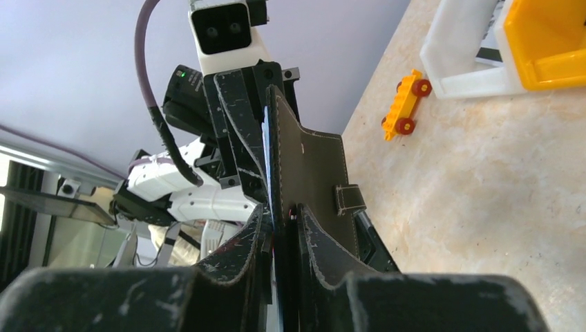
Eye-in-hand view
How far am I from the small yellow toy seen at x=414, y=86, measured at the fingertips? 40.0 cm
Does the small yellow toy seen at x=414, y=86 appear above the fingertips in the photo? yes
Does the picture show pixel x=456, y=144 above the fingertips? yes
